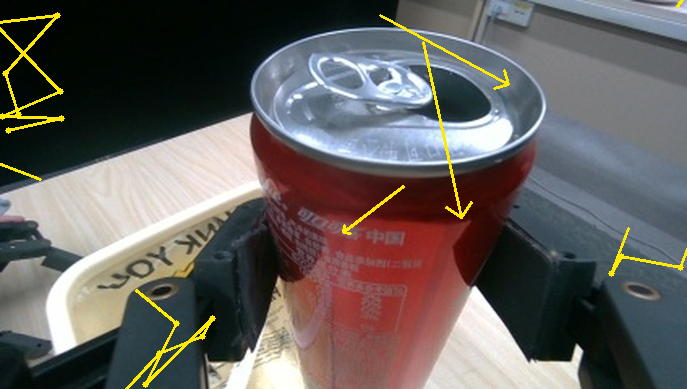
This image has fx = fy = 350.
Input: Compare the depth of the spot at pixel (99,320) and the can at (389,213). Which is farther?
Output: The spot at pixel (99,320)
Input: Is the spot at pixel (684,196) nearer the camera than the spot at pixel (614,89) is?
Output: No
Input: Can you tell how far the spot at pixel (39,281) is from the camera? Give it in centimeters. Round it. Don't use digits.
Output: Thirty-six centimetres
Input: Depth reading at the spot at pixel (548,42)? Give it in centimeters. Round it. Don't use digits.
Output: One hundred thirty-one centimetres
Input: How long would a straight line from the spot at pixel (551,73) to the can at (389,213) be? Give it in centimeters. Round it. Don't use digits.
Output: One hundred sixty centimetres
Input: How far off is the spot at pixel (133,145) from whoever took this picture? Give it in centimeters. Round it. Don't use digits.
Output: One hundred three centimetres
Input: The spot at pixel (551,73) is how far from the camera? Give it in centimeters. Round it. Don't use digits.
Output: One hundred thirty-five centimetres
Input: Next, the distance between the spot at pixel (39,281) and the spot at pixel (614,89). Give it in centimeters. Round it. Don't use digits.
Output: One hundred sixty centimetres
